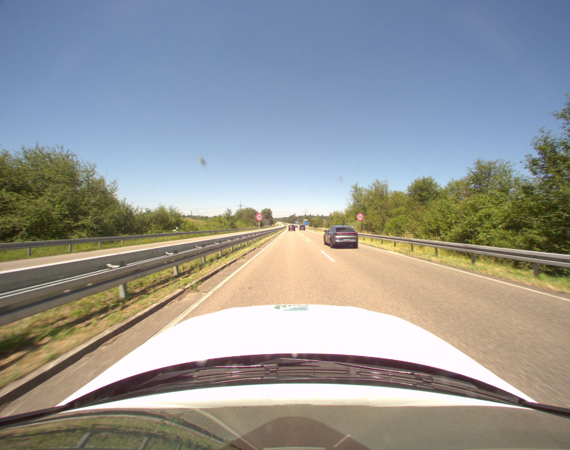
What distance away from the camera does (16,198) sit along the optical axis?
50.1 ft

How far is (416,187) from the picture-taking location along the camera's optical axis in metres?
19.2

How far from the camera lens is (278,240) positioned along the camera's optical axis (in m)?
23.1

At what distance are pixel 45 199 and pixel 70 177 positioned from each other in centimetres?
233

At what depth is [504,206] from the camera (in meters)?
10.1

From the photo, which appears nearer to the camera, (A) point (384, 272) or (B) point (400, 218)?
(A) point (384, 272)

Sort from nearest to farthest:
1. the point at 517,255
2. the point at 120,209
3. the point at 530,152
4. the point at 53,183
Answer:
the point at 517,255, the point at 530,152, the point at 53,183, the point at 120,209

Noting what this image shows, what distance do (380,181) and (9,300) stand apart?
1276 inches

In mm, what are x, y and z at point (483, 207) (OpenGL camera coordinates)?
(9937, 816, -10874)

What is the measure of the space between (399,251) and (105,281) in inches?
475

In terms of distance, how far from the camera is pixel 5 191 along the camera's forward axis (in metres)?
15.0

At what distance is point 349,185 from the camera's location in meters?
41.2

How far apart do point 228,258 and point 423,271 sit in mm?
7081

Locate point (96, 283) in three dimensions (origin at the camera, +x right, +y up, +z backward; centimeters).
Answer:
(-311, -96, -345)

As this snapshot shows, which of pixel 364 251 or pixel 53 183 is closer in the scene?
pixel 364 251

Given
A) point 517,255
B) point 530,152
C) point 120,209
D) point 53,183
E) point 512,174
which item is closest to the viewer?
point 517,255

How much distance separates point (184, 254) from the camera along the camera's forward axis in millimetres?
6148

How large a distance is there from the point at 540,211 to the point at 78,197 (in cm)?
2946

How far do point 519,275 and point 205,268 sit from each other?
9143 mm

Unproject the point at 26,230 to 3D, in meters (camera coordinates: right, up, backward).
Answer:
(-20.38, -0.51, -16.57)

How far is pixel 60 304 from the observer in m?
2.83

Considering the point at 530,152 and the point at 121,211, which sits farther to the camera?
the point at 121,211

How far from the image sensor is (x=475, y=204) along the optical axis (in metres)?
11.9
